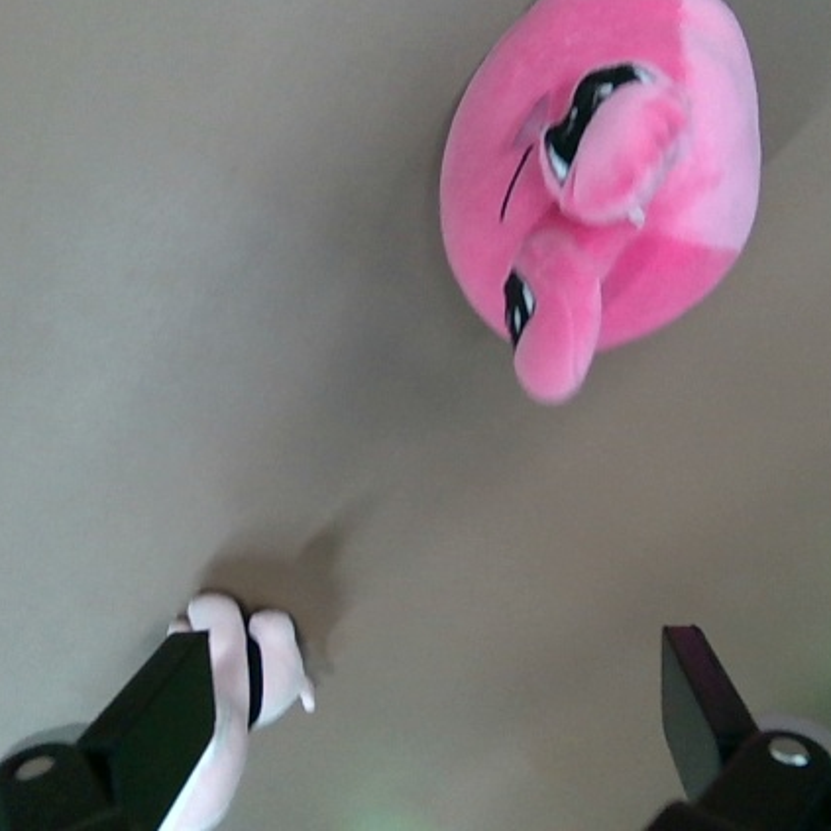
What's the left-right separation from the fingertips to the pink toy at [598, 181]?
4.9 cm to the right
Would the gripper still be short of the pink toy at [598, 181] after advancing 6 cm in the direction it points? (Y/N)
Y
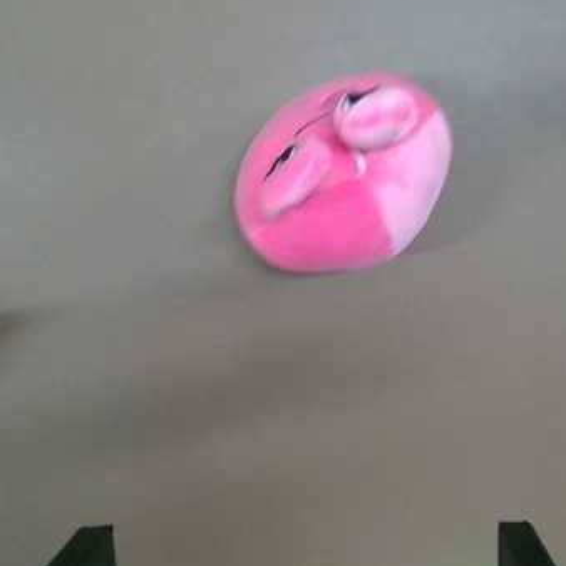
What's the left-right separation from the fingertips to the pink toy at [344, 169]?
0.9 cm to the right
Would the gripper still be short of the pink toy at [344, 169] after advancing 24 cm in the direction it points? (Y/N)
Y
